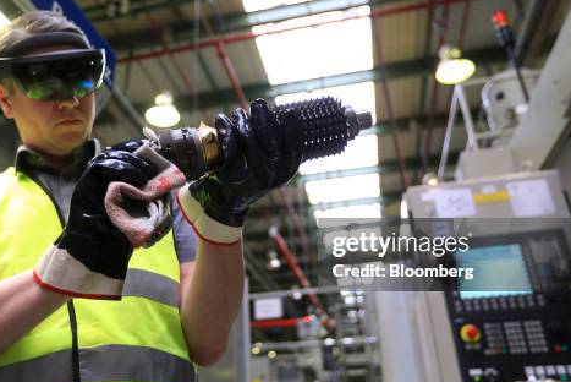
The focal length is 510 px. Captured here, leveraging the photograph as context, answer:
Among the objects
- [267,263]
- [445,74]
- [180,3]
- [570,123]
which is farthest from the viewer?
[267,263]

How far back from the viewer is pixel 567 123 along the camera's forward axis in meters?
1.76

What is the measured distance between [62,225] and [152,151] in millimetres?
331

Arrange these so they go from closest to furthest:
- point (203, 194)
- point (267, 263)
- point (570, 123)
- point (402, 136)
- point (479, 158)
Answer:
point (203, 194), point (570, 123), point (479, 158), point (402, 136), point (267, 263)

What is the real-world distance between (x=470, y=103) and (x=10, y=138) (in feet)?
23.4

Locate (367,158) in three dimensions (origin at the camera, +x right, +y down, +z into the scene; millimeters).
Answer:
(1296, -521, 8189)

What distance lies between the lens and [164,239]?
0.98m

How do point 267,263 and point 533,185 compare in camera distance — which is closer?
point 533,185

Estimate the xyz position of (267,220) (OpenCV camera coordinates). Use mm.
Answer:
(-398, 632, 10820)

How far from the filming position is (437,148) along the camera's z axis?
8.67 m

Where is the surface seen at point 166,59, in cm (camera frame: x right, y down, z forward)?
(-141, -156, 591)

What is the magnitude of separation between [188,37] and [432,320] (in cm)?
457

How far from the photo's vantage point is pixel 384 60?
6244 millimetres

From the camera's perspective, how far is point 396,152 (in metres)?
8.33

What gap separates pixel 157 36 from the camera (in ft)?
18.2

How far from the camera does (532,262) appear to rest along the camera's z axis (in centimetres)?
92

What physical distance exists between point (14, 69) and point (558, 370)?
1.69m

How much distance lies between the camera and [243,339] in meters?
3.53

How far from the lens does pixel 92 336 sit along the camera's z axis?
78 cm

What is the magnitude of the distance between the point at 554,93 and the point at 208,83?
5.21m

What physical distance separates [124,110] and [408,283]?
18.3 feet

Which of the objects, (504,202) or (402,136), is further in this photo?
(402,136)
